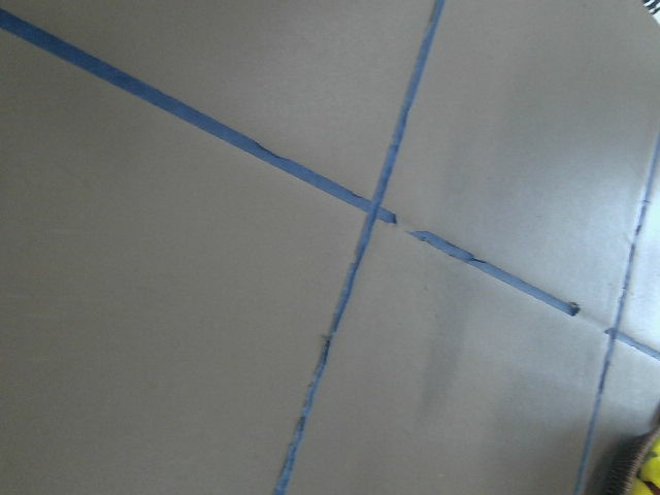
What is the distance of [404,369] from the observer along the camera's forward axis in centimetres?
41.0

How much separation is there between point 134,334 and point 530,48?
455 millimetres

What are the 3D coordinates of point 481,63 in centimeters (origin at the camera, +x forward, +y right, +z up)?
(45.0, 14.1, 17.5)

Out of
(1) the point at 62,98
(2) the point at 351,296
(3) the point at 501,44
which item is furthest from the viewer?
(3) the point at 501,44

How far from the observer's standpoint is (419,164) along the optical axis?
0.413 m

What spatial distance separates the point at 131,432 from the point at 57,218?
5.40 inches

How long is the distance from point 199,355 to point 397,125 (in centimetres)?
24.0

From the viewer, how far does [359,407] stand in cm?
38.6

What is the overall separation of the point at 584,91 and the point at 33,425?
0.594m

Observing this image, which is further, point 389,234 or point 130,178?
point 389,234

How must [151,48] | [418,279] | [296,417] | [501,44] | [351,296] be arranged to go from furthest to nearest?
[501,44], [418,279], [351,296], [296,417], [151,48]

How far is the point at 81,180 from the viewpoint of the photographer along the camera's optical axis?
0.917ft

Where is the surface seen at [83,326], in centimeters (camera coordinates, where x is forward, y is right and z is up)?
(28.1, -14.5, -4.5)

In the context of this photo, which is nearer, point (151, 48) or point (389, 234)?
point (151, 48)

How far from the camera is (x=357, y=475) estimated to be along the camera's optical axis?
0.386 meters

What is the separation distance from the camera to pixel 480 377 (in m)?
0.460

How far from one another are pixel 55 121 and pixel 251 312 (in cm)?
16.7

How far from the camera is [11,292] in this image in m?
0.262

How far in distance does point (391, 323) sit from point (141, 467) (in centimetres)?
21.1

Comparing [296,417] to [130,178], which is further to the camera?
[296,417]

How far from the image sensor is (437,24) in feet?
1.379

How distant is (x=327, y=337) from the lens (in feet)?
1.211

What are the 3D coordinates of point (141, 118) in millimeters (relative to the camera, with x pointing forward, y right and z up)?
(296, -116, 82)
